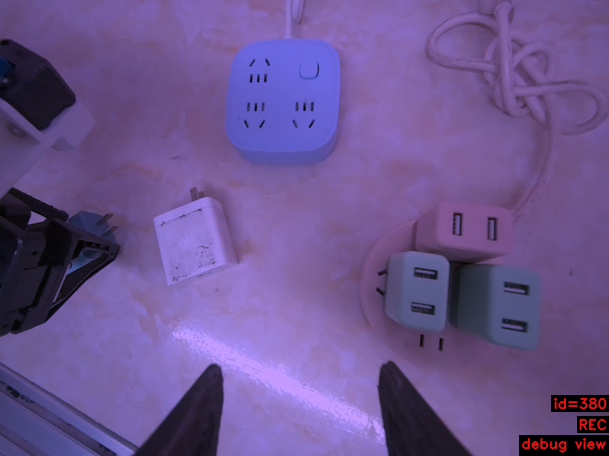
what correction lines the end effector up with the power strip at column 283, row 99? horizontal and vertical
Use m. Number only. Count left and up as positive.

(0.014, 0.084)

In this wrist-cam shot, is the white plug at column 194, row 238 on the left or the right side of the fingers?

left

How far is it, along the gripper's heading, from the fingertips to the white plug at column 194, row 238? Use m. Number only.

0.123

